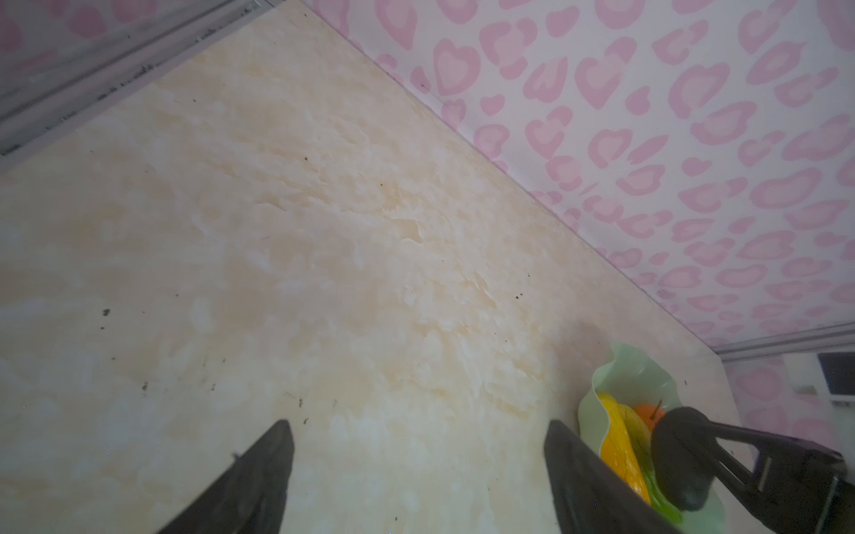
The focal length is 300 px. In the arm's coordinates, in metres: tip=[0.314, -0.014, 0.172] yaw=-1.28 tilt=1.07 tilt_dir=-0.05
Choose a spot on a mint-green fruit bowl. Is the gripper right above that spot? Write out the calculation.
Mint-green fruit bowl: at (630, 377)
Spot straight below the gripper: (295, 442)
Offset right in the picture ≈ 0.424 m
Offset up in the picture ≈ 0.070 m
Picture right, in the arm's axes = (cos(yaw), sin(yaw)) = (cos(-1.28), sin(-1.28)) = (0.287, -0.958)
Picture up, in the arm's axes = (-sin(yaw), cos(yaw)) = (0.958, 0.287)
Move = offset right × picture right + offset up × picture up = 0.424 × (0.287, -0.958) + 0.070 × (0.958, 0.287) = (0.189, -0.386) m
Target = tip + move = (0.314, -0.014) + (0.189, -0.386) = (0.503, -0.400) m
Distance to move = √(0.189² + (-0.386)²) = 0.430 m
Lined up (within 0.02 m)? 0.430 ≥ 0.02, so no
